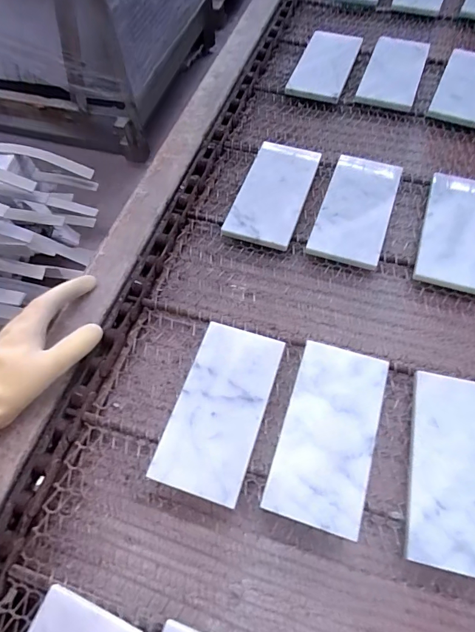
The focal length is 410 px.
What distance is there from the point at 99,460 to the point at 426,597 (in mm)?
291

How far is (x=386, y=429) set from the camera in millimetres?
383

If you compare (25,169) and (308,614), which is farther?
(25,169)

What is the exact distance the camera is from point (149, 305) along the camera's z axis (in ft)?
1.446

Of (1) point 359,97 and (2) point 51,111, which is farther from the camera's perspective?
(2) point 51,111

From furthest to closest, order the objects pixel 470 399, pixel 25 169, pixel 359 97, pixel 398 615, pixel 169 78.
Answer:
pixel 169 78 > pixel 25 169 > pixel 359 97 > pixel 470 399 > pixel 398 615

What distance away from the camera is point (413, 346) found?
1.359 ft

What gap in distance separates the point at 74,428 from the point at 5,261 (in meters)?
0.814

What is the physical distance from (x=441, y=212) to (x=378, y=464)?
29.9 cm

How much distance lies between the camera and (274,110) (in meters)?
0.619

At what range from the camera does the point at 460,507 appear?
1.072 feet

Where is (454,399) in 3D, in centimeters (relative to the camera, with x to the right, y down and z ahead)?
(19.3, 7.5, 36.8)

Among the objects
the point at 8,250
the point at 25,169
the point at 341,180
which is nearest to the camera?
the point at 341,180

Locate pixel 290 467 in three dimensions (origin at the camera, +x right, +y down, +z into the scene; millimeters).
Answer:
(44, 127, 344)

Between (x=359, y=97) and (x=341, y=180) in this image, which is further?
(x=359, y=97)

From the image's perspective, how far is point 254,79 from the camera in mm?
637

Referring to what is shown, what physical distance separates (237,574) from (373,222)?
1.235ft

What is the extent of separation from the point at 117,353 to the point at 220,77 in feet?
1.595

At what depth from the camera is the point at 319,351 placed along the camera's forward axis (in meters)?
0.398

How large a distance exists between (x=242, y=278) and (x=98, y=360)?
0.178 m

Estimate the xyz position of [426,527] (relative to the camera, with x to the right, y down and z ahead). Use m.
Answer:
(0.147, 0.165, 0.322)

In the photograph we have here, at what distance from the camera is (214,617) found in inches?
12.68

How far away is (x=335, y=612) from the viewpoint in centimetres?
31.9
